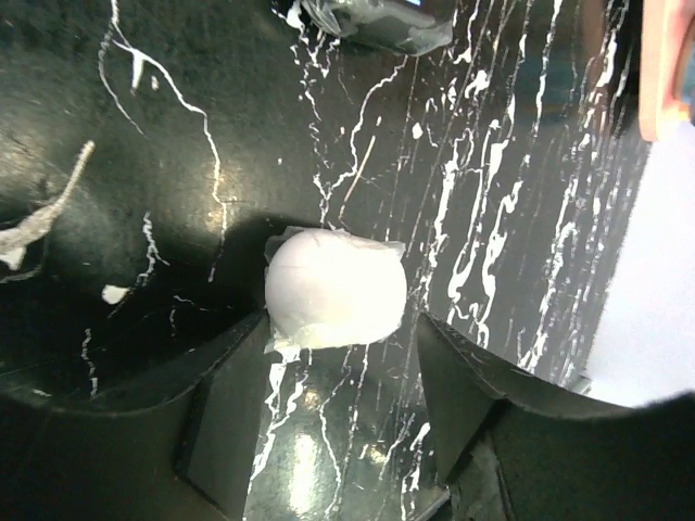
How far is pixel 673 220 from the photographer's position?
574 mm

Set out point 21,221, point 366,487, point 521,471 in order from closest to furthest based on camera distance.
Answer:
point 521,471
point 21,221
point 366,487

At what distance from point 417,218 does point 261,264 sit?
0.294 ft

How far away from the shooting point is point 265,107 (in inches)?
5.14

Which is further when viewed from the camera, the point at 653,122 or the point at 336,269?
the point at 653,122

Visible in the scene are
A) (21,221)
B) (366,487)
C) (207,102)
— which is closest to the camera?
(21,221)

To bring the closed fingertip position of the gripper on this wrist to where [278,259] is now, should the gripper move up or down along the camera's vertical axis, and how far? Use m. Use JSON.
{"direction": "up", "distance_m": 0.021}

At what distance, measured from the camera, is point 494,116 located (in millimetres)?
232

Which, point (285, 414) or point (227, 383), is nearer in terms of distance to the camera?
point (227, 383)

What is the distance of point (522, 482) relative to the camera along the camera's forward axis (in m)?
0.063

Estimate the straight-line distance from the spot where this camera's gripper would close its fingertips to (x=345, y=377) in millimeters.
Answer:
59

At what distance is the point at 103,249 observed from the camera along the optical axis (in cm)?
10.8

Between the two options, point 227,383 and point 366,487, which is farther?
point 366,487

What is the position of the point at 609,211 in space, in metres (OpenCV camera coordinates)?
(0.292, -0.060, 0.469)

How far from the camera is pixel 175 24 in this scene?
4.17 inches

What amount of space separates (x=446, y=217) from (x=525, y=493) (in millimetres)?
172

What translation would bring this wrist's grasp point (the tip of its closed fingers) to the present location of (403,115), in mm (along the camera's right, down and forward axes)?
(25, -82, 28)

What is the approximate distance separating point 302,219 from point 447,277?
0.118 meters

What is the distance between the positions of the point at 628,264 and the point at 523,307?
0.366 m

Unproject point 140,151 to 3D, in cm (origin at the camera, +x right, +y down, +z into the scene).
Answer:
(-5.4, -2.9, 10.8)

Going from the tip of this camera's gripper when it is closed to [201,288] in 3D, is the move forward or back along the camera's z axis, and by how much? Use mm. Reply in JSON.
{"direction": "back", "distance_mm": 18}

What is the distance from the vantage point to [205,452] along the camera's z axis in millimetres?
81

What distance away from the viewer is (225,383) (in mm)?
92

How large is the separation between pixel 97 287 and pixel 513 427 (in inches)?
4.05

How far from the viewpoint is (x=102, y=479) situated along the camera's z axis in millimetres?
53

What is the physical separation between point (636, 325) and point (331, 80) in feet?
2.155

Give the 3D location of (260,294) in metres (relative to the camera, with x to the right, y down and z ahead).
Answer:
(-0.031, 0.011, 0.148)
